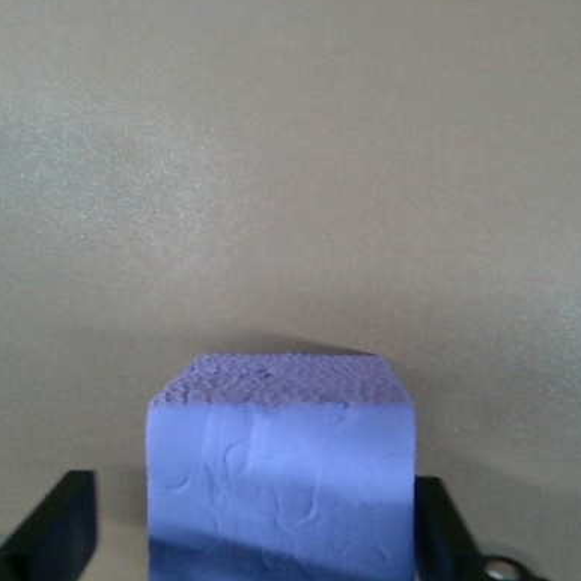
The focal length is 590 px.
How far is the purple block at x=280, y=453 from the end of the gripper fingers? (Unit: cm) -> About 5.0 centimeters
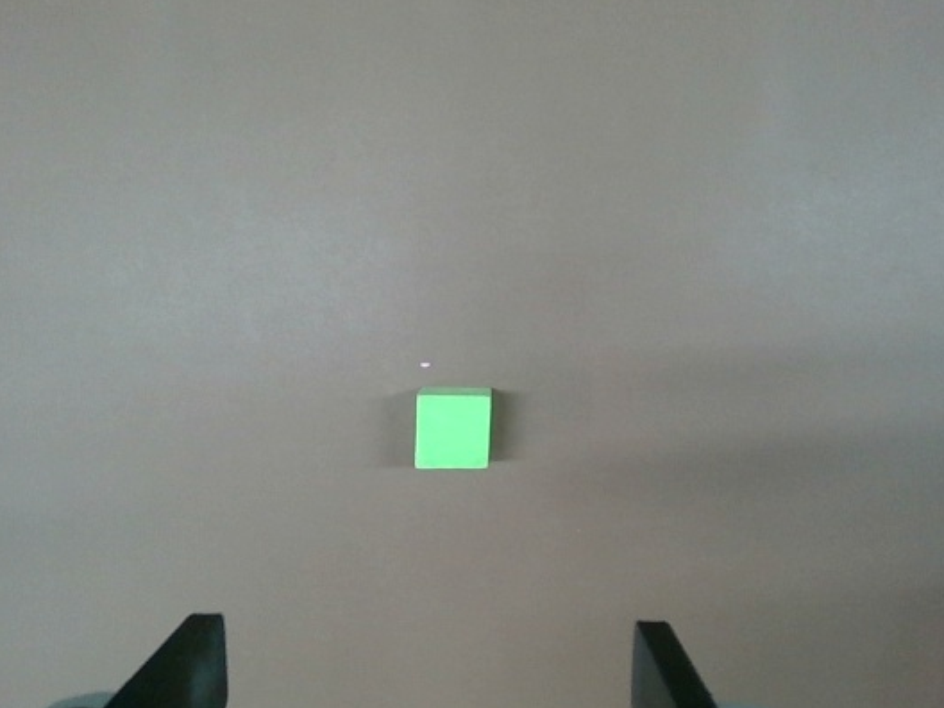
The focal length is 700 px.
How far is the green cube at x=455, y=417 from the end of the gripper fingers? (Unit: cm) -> About 39.8 centimeters
